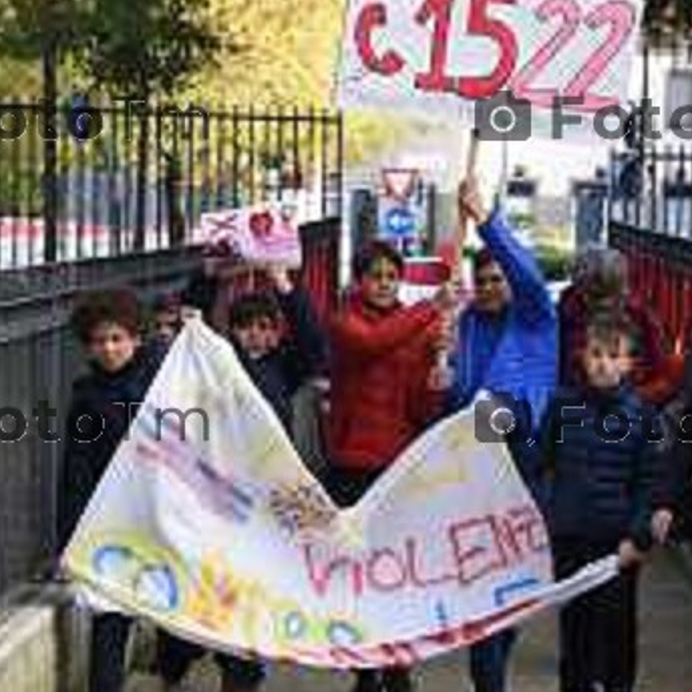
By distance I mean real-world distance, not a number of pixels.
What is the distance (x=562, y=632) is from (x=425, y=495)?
67 centimetres

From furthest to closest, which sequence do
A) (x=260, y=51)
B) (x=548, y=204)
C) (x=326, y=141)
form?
(x=548, y=204)
(x=260, y=51)
(x=326, y=141)

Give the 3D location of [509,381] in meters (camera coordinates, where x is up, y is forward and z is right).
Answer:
(-0.12, 10.36, 0.57)

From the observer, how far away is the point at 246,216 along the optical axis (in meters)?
12.4

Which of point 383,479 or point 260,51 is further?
point 260,51

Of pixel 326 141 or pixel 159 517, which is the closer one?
pixel 159 517

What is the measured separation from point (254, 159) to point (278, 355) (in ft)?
26.0

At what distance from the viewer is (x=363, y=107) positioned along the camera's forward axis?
10.8 meters

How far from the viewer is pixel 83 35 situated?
73.6ft

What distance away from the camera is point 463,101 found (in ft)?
34.9

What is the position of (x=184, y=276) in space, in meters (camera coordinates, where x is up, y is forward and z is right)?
(0.34, 14.62, -0.79)

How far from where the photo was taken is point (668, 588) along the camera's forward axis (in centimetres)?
1490

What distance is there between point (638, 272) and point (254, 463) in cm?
1232

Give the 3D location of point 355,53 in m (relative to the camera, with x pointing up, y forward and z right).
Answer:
(1.04, 10.66, 0.03)

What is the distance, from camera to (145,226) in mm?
16522

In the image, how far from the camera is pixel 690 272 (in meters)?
17.5

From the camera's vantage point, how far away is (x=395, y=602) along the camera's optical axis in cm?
1014

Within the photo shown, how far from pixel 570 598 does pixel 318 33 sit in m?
20.6

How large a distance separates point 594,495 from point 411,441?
0.84 metres

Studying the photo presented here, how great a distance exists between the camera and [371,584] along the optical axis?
10.2 meters

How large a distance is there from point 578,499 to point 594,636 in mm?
492

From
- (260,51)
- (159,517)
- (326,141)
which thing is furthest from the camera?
(260,51)

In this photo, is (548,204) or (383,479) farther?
(548,204)
